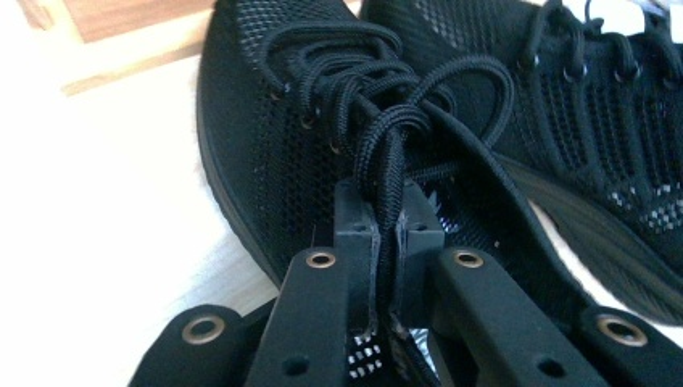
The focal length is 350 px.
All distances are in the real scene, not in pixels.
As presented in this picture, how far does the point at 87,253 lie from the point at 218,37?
122 mm

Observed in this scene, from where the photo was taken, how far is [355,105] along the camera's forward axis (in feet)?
0.372

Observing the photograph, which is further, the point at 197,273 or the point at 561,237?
the point at 561,237

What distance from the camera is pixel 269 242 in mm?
144

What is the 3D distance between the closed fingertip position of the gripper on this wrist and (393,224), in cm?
2.7

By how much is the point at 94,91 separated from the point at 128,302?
117mm

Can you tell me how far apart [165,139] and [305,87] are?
0.330 feet

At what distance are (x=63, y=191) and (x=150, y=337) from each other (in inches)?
3.34

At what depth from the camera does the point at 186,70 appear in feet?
0.675

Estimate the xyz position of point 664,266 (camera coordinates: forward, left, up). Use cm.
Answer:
(17.1, -15.9, -3.6)

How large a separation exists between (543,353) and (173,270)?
0.161 meters

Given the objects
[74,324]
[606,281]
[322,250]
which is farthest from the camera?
[606,281]

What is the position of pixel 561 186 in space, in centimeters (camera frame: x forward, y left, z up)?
(17.4, -11.0, 0.4)

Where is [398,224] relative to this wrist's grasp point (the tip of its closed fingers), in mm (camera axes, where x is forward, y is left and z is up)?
(-28, -4, 0)

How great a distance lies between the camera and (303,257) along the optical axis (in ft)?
0.247

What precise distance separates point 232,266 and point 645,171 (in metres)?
0.195

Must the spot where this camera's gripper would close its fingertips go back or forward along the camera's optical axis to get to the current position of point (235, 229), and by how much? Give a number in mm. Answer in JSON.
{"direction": "forward", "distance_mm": 53}

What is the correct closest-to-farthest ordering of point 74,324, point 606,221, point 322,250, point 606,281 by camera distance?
point 322,250, point 74,324, point 606,221, point 606,281

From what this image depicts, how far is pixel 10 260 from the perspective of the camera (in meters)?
0.156

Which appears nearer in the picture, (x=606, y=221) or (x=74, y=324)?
(x=74, y=324)

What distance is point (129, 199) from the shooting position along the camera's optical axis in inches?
6.88

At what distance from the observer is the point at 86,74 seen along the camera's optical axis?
0.603 feet

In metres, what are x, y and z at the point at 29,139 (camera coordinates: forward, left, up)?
(0.176, 0.158, 0.028)

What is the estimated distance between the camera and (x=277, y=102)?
0.478ft

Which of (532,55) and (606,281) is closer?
(532,55)

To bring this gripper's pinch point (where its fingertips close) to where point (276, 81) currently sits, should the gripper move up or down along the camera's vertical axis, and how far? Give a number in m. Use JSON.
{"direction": "up", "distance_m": 0.054}

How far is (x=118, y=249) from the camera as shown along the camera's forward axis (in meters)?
0.166
